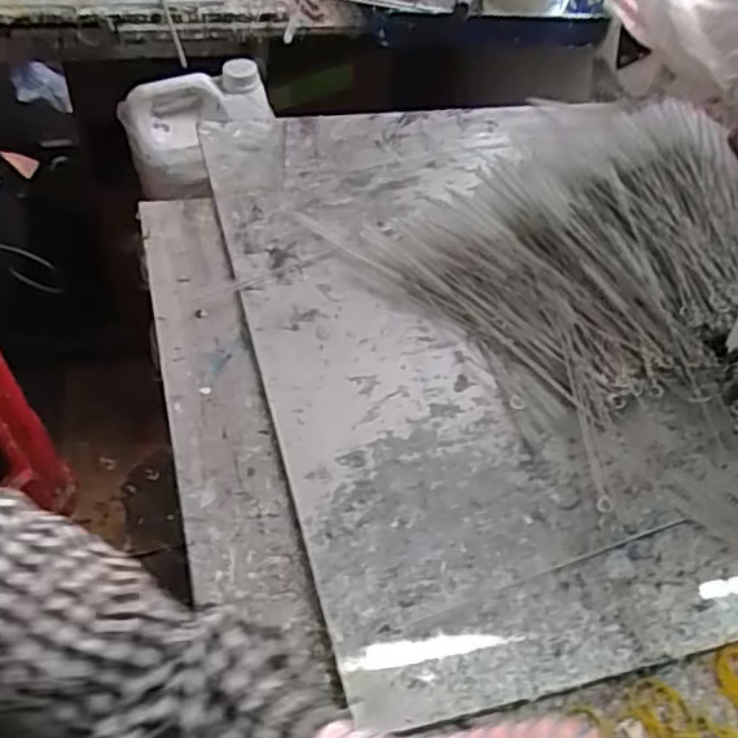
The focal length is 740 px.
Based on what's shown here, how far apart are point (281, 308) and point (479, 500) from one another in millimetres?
221

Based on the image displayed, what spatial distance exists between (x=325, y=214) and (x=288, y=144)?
0.098 metres

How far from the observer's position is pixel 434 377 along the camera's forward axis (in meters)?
0.583

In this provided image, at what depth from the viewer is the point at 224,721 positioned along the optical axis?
259 mm

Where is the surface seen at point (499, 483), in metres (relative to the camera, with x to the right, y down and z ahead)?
(0.092, 0.081, 0.532)

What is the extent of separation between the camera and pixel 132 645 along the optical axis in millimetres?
274

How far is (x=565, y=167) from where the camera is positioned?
68.1 centimetres

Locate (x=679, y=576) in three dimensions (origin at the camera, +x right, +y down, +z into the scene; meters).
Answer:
(0.206, 0.138, 0.508)

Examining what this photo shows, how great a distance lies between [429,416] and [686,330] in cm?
22.0

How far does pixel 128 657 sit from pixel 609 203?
54.4cm

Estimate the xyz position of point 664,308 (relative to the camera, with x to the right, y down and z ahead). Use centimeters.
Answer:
(23.8, -4.9, 61.0)

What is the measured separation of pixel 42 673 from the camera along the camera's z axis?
26.9cm

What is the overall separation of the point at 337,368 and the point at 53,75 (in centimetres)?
123.4

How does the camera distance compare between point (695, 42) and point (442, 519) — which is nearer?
point (442, 519)

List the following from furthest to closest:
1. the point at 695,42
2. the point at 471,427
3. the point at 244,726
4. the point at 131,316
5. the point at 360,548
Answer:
the point at 131,316
the point at 695,42
the point at 471,427
the point at 360,548
the point at 244,726

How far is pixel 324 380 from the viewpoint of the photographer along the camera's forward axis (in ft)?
1.859

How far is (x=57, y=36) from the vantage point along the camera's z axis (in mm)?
846

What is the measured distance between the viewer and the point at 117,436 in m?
1.301

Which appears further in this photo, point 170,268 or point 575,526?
point 170,268

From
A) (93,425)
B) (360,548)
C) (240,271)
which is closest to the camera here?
(360,548)

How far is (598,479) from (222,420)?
0.279 metres

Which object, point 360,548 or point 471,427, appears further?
point 471,427

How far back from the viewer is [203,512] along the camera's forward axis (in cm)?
49.6
